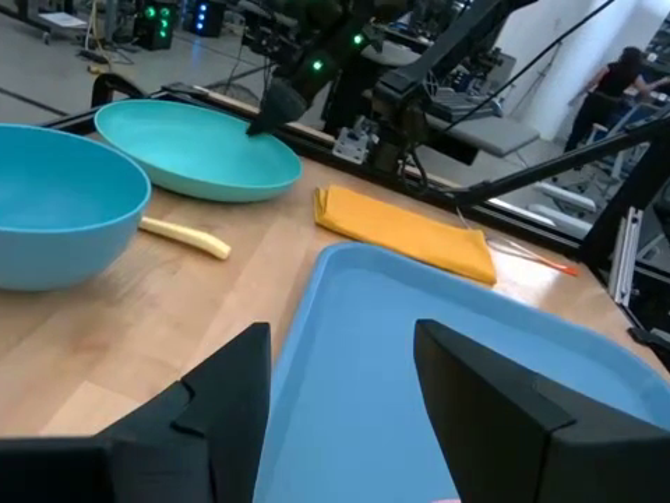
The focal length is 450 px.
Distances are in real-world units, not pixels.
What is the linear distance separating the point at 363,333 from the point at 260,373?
0.299 meters

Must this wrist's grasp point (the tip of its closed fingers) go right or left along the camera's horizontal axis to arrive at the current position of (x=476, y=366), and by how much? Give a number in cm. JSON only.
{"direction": "right", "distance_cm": 2.4}

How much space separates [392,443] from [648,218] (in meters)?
0.696

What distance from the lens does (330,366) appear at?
0.331 meters

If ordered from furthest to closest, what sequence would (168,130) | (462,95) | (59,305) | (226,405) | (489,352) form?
(462,95) > (168,130) > (59,305) > (489,352) > (226,405)

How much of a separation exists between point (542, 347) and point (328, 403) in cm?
26.8

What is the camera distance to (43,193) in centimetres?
33.3

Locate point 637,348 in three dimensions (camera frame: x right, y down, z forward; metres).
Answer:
(0.345, 0.112, 0.544)

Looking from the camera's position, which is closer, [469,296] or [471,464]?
[471,464]

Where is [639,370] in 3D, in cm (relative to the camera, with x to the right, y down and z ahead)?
(29.5, 11.6, 46.1)

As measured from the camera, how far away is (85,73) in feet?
10.852

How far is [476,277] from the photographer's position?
0.553 meters

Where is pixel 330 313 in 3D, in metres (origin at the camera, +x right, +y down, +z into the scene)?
(-0.005, 0.053, 0.388)

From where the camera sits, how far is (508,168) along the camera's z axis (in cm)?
99.9

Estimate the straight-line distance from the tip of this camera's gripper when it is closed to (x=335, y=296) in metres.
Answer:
0.303

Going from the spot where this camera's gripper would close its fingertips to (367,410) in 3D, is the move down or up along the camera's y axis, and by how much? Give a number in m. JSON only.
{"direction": "down", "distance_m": 0.087}

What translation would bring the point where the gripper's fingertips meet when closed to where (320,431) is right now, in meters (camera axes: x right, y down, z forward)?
(-0.010, 0.091, 0.168)

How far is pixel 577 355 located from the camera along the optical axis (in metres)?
0.477

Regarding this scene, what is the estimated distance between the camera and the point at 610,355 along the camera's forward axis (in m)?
0.476

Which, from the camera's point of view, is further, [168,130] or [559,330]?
[168,130]

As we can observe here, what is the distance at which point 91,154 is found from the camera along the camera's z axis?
13.11 inches

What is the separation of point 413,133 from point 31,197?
0.526 m

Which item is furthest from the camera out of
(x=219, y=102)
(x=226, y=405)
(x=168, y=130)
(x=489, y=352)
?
(x=219, y=102)

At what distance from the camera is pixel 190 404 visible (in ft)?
0.213

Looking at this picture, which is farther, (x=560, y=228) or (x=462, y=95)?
(x=462, y=95)

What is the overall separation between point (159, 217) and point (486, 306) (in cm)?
34.0

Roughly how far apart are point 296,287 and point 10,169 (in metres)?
0.244
